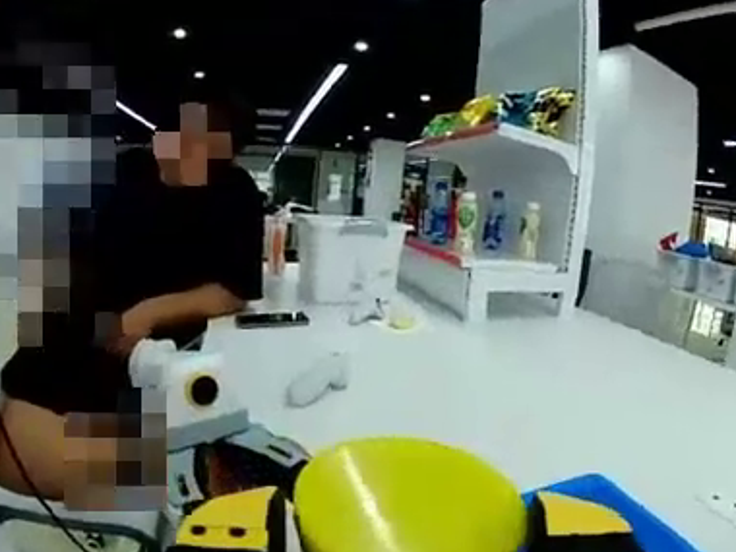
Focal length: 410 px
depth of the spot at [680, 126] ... 2471 mm
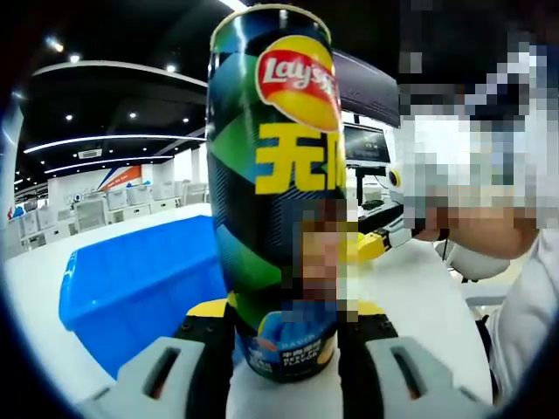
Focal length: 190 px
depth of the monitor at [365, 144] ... 880 mm
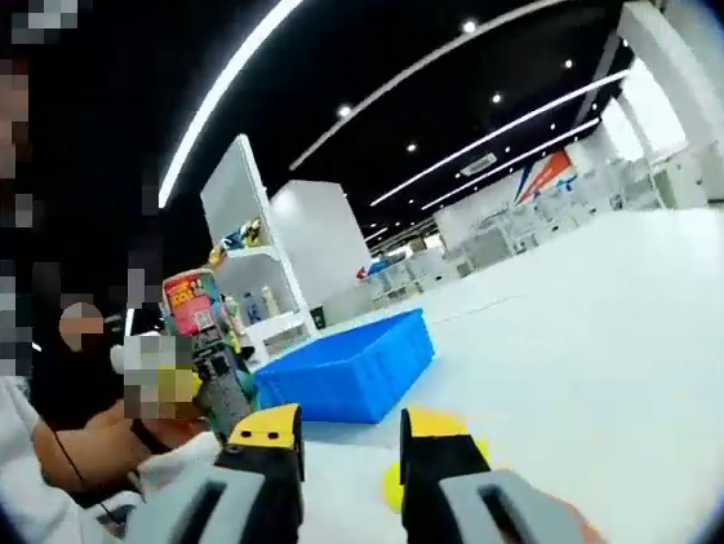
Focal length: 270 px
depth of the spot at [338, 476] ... 168 mm
